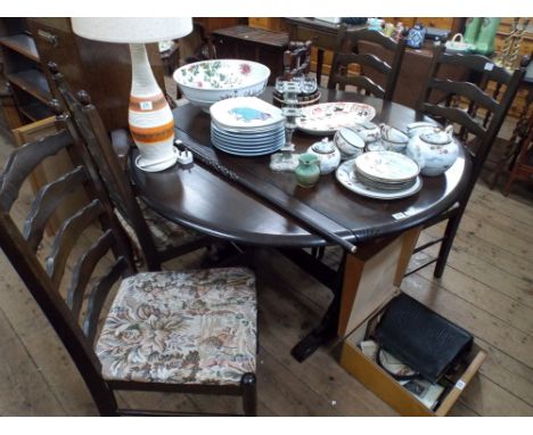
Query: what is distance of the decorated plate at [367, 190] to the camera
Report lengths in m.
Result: 1.440 meters
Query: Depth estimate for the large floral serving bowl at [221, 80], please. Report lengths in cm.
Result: 193.1 centimeters
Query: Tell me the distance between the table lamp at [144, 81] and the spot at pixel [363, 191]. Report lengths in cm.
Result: 68.7 centimeters
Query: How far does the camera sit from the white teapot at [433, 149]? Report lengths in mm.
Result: 1477 millimeters
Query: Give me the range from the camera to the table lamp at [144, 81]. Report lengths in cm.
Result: 147.6 centimeters
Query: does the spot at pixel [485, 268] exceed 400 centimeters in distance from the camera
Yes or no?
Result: no
